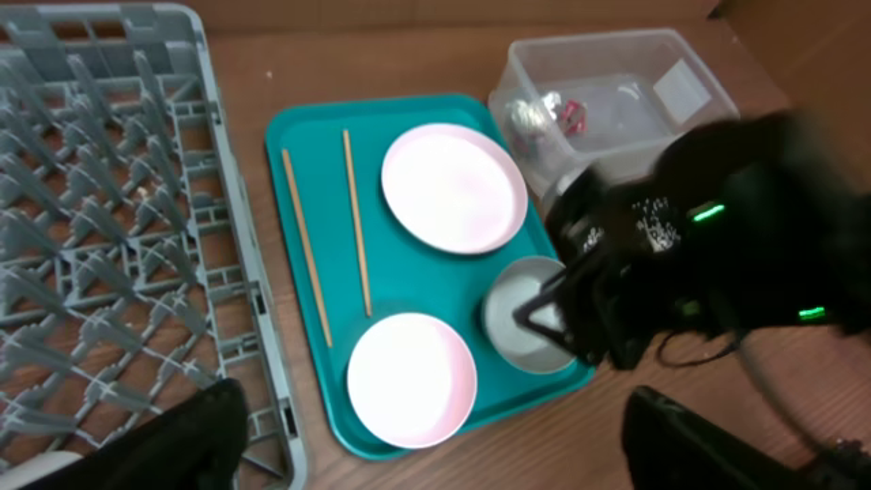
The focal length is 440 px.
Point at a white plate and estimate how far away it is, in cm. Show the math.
Location: (452, 178)
Endpoints: (387, 155), (521, 222)
Apparent size = sqrt((521 - 387)**2 + (222 - 155)**2) = 150 px
Physical size ~ 18.5 cm
Depth = focal length * physical size / apparent size = 440 * 18.5 / 150 = 54.3 cm
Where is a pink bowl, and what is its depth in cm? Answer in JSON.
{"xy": [413, 374], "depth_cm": 44.8}
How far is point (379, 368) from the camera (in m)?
0.434
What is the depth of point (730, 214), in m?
0.209
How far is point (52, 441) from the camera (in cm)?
34.8
